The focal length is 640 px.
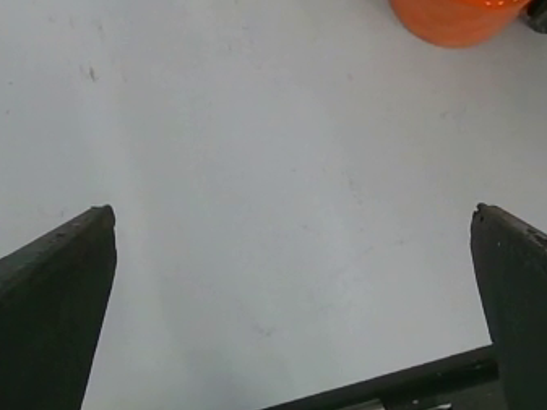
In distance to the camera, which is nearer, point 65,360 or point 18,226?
point 65,360

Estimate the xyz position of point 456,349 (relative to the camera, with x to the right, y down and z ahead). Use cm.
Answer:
(12.0, 9.4, 42.0)

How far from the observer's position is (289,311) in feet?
1.37

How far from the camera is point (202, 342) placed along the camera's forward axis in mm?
416

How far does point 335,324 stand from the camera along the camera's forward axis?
41.8 cm

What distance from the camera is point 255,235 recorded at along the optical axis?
415mm

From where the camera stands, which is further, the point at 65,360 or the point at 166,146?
the point at 166,146

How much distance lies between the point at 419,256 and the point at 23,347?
34.1 cm

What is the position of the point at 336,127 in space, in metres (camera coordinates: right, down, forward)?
(0.042, -0.052, 0.414)

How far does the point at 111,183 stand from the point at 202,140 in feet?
0.21

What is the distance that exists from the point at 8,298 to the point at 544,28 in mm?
388

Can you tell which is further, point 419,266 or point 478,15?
point 419,266

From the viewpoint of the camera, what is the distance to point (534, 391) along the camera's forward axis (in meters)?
0.11

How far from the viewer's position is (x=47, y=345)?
11.4cm

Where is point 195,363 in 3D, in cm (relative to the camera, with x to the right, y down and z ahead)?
(-4.9, 10.0, 41.6)

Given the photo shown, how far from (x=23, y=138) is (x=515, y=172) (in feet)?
1.06

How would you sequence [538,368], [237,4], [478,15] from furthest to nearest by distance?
1. [237,4]
2. [478,15]
3. [538,368]

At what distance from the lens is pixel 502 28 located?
1.360ft

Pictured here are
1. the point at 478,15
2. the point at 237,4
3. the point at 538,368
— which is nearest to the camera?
the point at 538,368

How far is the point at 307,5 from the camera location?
1.351 feet

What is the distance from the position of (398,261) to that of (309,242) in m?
0.06

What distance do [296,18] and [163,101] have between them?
0.339 feet

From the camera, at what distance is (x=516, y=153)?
41.7 cm
